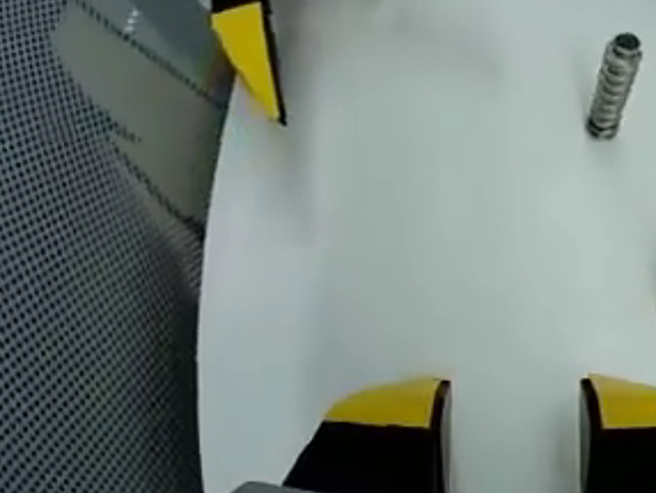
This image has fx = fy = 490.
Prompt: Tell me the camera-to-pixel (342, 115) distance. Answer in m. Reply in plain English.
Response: Roughly 0.245 m from the viewpoint.

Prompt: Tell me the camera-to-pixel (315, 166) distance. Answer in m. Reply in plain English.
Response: Roughly 0.236 m from the viewpoint.

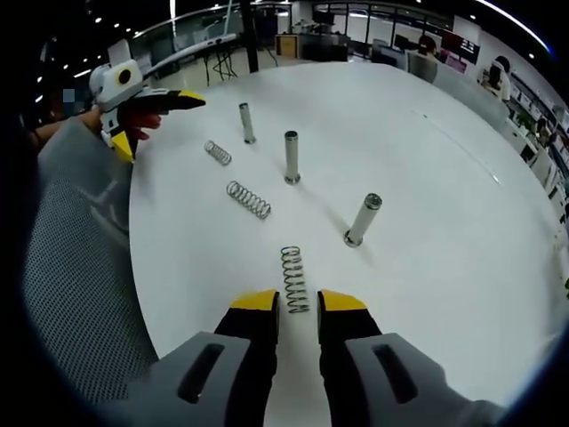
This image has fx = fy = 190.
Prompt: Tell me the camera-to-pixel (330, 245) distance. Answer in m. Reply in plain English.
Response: Roughly 0.153 m from the viewpoint.

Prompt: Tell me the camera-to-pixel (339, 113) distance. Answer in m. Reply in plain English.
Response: Roughly 0.294 m from the viewpoint.

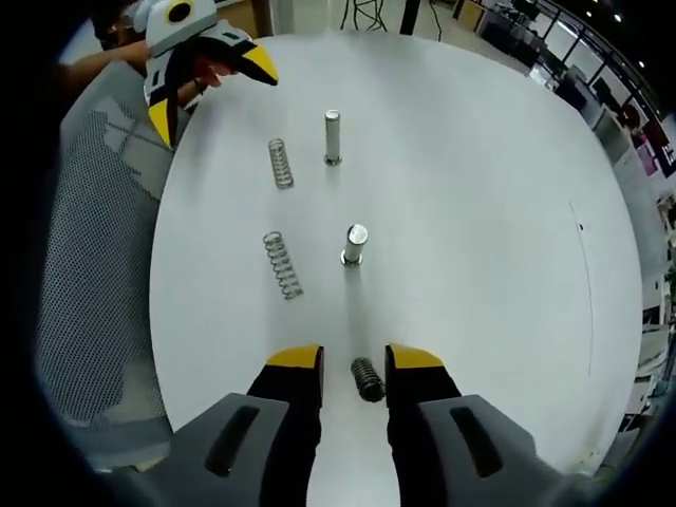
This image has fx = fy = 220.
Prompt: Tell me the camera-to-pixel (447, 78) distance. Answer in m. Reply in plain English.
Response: Roughly 0.269 m from the viewpoint.

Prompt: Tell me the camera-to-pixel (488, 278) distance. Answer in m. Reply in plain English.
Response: Roughly 0.175 m from the viewpoint.

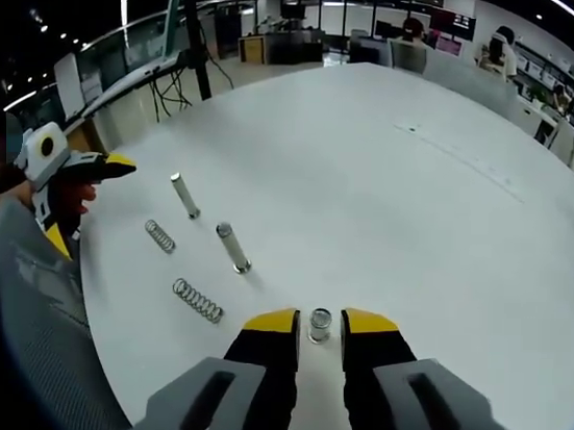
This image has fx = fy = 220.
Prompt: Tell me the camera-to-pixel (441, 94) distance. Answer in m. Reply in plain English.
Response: Roughly 0.549 m from the viewpoint.

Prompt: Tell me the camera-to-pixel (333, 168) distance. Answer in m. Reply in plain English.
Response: Roughly 0.280 m from the viewpoint.

